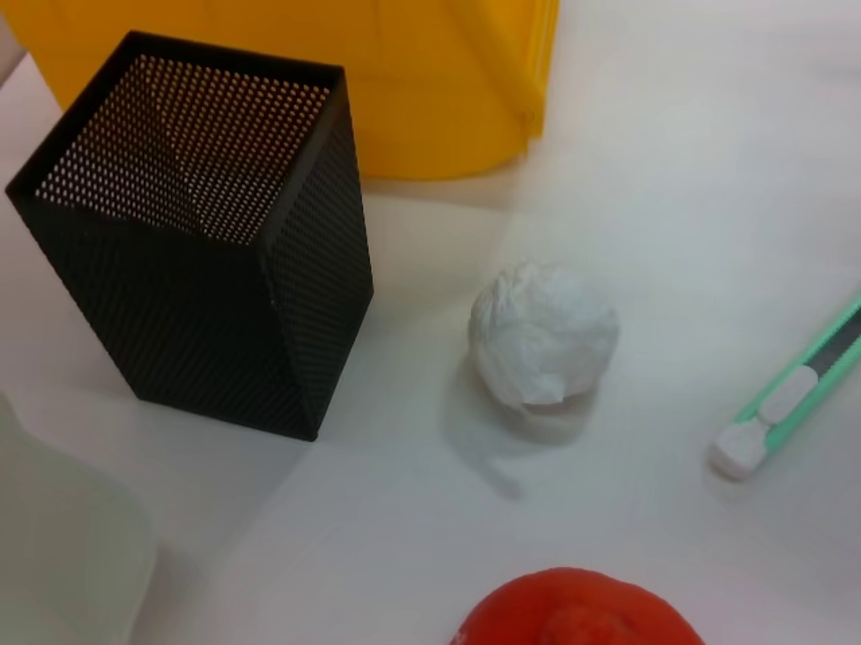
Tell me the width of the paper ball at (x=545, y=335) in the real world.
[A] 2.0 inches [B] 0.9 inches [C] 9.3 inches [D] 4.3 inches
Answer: [A] 2.0 inches
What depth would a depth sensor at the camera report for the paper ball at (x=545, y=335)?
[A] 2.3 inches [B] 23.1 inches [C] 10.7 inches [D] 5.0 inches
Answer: [C] 10.7 inches
